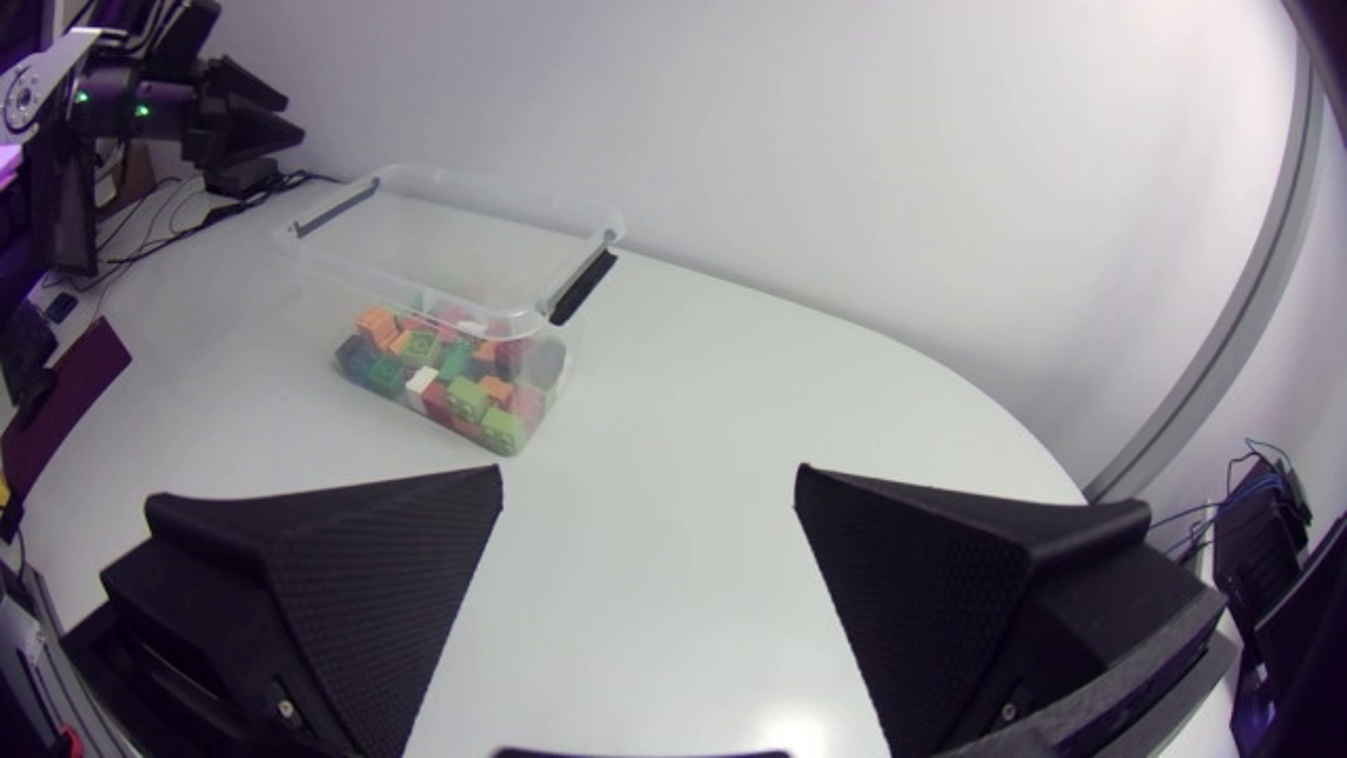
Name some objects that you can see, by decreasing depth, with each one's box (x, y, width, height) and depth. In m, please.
- colorful toy block: [366, 356, 38, 42]; 0.394 m
- colorful toy block: [337, 335, 42, 48]; 0.390 m
- colorful toy block: [421, 381, 32, 44]; 0.386 m
- colorful toy block: [482, 406, 46, 49]; 0.379 m
- colorful toy block: [524, 339, 42, 53]; 0.377 m
- colorful toy block: [509, 385, 36, 47]; 0.377 m
- colorful toy block: [404, 366, 34, 49]; 0.367 m
- colorful toy block: [446, 377, 44, 46]; 0.365 m
- colorful toy block: [356, 307, 42, 38]; 0.338 m
- colorful toy block: [398, 331, 42, 37]; 0.336 m
- colorful toy block: [438, 343, 36, 38]; 0.329 m
- colorful toy block: [495, 339, 31, 42]; 0.307 m
- clear plastic box: [280, 164, 345, 291]; 0.276 m

